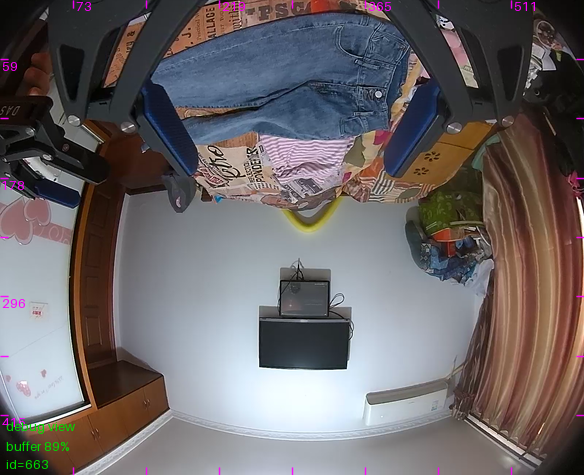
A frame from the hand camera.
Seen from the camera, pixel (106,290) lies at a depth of 1.77 m.
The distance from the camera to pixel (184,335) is 1.83 m.
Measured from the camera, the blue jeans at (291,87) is 0.42 m away.
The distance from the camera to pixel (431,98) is 0.06 m.
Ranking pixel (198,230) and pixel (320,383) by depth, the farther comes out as pixel (198,230).
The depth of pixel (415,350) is 1.62 m.
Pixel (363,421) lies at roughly 1.50 m from the camera.
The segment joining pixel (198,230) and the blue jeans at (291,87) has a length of 1.84 m.
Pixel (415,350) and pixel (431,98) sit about 2.17 m from each other.
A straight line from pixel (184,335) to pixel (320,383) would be 1.33 m long.
